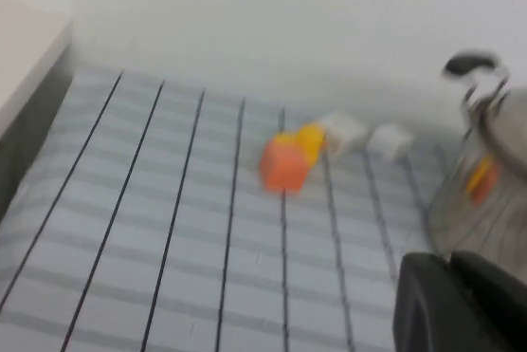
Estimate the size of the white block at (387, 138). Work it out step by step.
True span ≈ 4.3 cm
Endpoints: (374, 130), (407, 151)
Apparent span = √((407 − 374)² + (151 − 130)²) = 39 px
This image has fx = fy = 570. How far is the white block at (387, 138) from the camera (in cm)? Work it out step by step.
Distance = focal length × true span / apparent span = 570 × 4.3 / 39 = 62.8 cm
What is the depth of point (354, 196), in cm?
57.8
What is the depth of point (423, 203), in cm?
59.8
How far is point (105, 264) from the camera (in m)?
0.431
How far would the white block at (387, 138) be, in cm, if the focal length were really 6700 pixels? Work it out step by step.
Distance = focal length × true span / apparent span = 6700 × 4.3 / 39 = 738.7 cm
